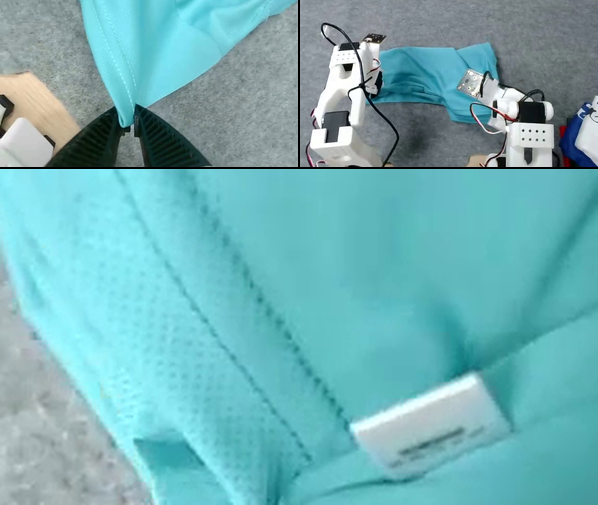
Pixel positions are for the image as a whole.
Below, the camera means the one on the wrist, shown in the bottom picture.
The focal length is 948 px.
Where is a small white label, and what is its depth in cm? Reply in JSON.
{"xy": [426, 426], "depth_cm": 12.6}
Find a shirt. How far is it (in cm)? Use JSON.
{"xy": [515, 172], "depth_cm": 11.4}
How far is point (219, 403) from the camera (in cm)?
12.5
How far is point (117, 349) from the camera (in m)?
0.122
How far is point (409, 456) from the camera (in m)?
0.129
